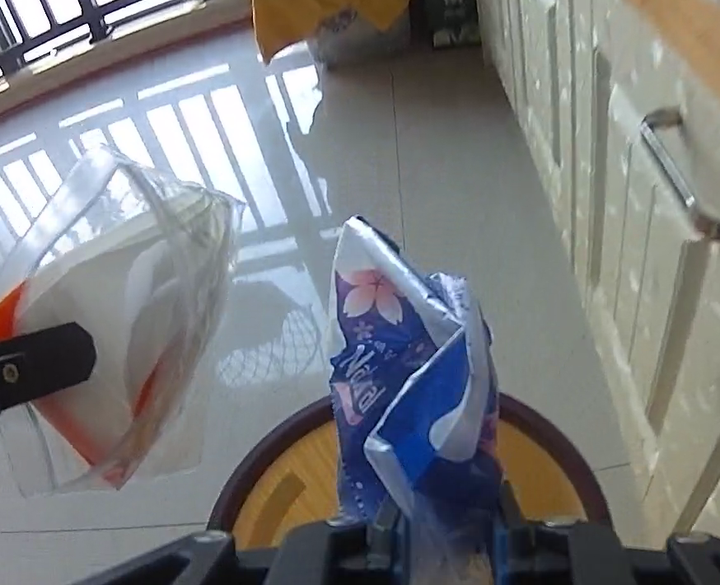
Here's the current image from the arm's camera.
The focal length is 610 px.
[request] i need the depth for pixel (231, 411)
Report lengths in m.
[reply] 0.752 metres
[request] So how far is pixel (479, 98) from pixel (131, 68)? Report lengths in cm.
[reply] 121.4 centimetres
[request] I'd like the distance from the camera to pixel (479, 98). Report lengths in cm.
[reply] 111.6 centimetres
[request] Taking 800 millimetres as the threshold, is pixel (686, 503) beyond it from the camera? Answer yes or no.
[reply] No
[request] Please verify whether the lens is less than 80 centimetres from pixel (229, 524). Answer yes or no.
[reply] Yes
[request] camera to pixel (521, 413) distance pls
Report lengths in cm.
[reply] 35.4 centimetres
